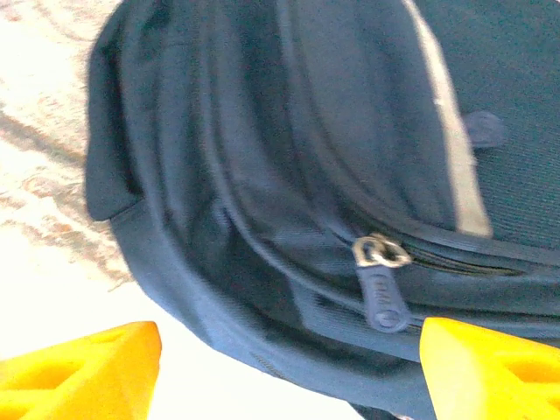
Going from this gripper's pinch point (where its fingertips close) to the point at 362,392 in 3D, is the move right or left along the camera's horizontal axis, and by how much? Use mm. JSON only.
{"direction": "right", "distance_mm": 35}

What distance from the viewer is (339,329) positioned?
141 mm

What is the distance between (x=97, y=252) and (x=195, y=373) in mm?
104

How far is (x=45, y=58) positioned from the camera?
0.248 meters

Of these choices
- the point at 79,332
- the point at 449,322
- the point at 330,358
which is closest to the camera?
the point at 449,322

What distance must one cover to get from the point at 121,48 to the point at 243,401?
0.229 metres

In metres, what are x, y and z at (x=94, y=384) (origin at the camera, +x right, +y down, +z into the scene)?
(-0.036, 0.033, 0.064)

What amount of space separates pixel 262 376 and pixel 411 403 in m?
0.109

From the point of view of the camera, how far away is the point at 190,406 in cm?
22.1

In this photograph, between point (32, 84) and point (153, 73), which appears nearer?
point (153, 73)

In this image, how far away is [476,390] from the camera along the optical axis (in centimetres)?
6.7

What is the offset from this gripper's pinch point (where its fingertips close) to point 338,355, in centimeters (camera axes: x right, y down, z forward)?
(2.2, 2.8, 5.5)

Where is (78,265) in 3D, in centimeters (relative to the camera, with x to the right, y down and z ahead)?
(-13.5, 3.6, 22.4)

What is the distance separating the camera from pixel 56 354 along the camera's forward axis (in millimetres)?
71

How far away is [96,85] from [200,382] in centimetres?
19.4

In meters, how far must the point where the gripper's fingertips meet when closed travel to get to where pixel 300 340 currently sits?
0.057

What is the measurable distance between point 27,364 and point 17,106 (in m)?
0.240

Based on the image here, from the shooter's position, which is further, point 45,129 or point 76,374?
point 45,129

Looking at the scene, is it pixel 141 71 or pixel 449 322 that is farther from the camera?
pixel 141 71

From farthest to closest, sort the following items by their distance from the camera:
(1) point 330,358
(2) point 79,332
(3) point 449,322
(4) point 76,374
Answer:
1. (2) point 79,332
2. (1) point 330,358
3. (3) point 449,322
4. (4) point 76,374

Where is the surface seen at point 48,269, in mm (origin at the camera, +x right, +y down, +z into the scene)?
(-152, 38, 219)

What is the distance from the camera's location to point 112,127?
0.190 meters

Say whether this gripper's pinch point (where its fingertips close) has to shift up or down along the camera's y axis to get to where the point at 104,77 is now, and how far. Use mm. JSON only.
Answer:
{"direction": "up", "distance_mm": 110}

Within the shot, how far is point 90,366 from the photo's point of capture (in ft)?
0.219

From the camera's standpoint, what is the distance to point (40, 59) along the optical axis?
247mm

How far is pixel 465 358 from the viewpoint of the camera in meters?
0.071

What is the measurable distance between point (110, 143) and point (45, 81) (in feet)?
0.356
